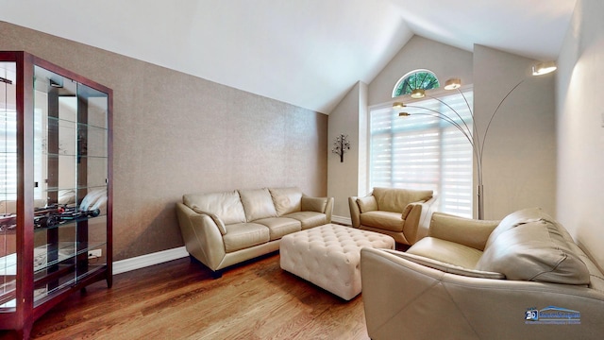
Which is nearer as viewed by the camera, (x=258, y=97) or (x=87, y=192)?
(x=87, y=192)

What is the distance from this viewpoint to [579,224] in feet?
5.59

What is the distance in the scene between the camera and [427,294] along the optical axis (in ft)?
3.62

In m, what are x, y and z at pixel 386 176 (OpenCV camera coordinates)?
(1.68, 0.12, 4.62)

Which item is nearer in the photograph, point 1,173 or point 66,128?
point 1,173

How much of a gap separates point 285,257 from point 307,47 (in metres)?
2.93

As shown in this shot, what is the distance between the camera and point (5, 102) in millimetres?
1634

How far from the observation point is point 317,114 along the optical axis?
4934 millimetres

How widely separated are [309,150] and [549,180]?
3.54 m

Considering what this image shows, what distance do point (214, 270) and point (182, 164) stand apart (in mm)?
1446

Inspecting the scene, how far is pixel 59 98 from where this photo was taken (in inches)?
76.7

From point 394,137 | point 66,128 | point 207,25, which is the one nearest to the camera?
point 66,128

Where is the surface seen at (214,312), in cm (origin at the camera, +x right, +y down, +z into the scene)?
(-69, 113, 184)

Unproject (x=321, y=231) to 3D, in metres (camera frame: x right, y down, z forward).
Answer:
(0.22, 0.71, 2.66)

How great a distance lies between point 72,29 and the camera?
7.15 ft

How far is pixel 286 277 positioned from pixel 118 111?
8.36ft

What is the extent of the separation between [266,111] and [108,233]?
2702 millimetres

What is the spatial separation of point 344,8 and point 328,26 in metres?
0.29

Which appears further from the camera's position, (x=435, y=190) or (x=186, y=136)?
(x=435, y=190)

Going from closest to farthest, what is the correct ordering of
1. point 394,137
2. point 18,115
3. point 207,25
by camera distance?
point 18,115, point 207,25, point 394,137

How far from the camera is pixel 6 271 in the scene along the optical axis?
1619mm

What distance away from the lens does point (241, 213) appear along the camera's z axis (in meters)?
3.21

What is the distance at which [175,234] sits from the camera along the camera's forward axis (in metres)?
2.96
